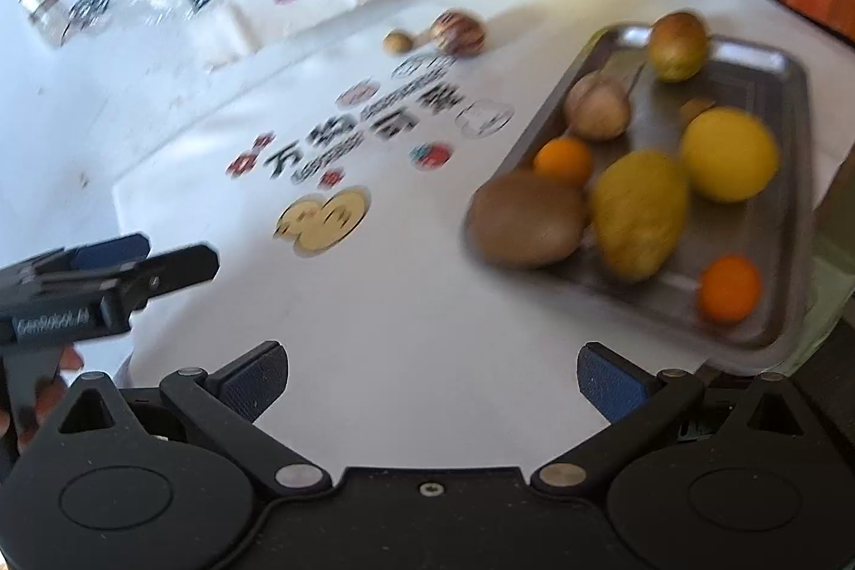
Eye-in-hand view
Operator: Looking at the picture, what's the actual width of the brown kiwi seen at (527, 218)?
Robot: Around 0.061 metres
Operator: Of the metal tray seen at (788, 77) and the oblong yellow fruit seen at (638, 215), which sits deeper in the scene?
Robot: The metal tray
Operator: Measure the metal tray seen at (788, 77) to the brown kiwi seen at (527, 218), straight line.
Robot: Around 0.284 metres
